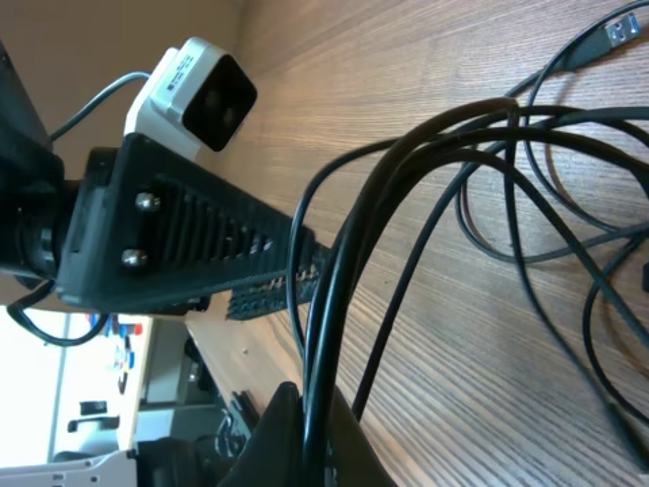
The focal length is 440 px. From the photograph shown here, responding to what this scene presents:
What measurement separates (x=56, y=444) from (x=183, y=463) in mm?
2786

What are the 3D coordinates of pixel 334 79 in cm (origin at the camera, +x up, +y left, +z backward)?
(18.9, -1.1, -50.5)

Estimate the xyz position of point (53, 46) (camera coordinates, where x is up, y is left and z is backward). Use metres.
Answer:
(0.347, 0.477, -0.751)

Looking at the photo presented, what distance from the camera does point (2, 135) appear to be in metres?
0.19

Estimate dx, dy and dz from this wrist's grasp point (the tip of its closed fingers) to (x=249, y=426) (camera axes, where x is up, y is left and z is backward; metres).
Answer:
(-0.201, 0.094, -0.466)

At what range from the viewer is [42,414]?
260.4cm

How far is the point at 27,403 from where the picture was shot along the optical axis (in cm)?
255.8

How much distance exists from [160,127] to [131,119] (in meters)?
0.01

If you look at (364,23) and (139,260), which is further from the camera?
(364,23)

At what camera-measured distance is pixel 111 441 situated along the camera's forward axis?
267.8 cm

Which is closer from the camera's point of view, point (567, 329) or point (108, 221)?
point (108, 221)

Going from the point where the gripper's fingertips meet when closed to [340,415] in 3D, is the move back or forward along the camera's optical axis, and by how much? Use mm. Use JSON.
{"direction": "back", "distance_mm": 20}

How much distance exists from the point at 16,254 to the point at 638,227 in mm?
306

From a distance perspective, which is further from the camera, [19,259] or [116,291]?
[19,259]

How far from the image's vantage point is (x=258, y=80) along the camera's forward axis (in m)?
0.73

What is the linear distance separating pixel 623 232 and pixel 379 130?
240mm

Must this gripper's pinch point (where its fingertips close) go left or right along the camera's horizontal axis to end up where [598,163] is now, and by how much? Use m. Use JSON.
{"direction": "right", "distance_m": 0.151}

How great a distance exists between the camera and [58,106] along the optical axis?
2.529ft

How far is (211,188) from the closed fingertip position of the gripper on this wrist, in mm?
90

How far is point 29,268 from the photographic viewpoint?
0.691 feet

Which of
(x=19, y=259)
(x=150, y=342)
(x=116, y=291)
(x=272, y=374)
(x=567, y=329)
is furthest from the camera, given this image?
(x=150, y=342)

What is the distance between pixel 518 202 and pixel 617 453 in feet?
0.47

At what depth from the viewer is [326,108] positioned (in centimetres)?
51.2

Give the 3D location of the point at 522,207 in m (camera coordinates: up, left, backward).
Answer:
(0.022, -0.123, -0.275)

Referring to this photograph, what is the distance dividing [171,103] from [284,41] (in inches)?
20.34

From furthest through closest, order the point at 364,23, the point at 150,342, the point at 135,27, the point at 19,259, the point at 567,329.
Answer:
the point at 150,342 > the point at 135,27 > the point at 364,23 > the point at 567,329 > the point at 19,259

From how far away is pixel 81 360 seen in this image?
8.637ft
